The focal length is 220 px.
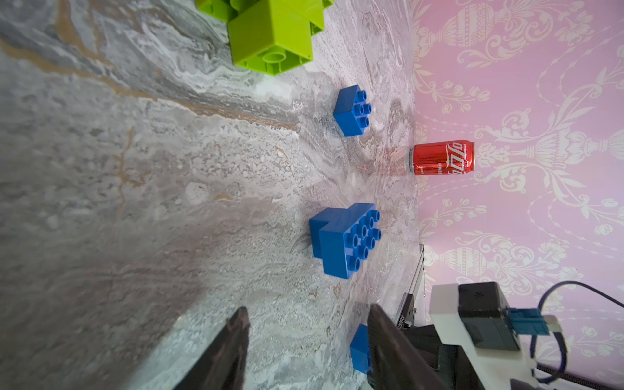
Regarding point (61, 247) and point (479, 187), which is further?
point (479, 187)

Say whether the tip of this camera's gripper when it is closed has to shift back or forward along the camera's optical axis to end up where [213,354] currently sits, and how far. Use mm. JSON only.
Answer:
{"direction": "back", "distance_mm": 27}

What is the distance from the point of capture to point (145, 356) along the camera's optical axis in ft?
0.284

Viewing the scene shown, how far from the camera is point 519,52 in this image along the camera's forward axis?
472 millimetres

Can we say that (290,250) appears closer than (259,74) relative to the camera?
No

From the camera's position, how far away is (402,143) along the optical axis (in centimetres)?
43.8

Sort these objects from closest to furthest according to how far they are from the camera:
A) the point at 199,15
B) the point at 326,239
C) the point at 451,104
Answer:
the point at 199,15 < the point at 326,239 < the point at 451,104

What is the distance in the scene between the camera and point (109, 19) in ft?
0.252

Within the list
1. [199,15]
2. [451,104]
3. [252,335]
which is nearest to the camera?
[199,15]

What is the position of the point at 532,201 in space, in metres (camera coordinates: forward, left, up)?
(0.513, -0.522, -0.022)

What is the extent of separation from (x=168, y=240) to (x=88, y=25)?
75 mm

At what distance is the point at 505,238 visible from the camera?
55.7cm

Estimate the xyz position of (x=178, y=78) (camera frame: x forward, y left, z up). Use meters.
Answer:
(0.095, 0.057, 0.046)

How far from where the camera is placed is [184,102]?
0.098 m

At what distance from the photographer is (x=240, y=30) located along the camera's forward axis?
4.31 inches

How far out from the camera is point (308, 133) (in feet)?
0.575

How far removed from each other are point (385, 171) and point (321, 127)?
0.627 ft

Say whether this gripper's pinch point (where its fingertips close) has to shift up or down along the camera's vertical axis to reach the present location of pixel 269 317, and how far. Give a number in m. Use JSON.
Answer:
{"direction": "down", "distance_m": 0.026}

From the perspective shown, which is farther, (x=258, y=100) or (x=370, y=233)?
(x=370, y=233)

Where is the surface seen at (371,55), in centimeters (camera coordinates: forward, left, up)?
(29.1, -8.2, 16.9)

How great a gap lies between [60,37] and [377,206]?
1.018 feet

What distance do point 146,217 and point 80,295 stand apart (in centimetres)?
2.9

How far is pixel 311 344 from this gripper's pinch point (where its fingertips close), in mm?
109

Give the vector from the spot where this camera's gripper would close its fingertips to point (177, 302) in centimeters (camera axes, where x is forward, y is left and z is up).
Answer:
(0.1, 5.8, 0.5)

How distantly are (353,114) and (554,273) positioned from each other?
676mm

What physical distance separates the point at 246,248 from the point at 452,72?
0.646 m

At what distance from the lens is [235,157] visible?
12.0 cm
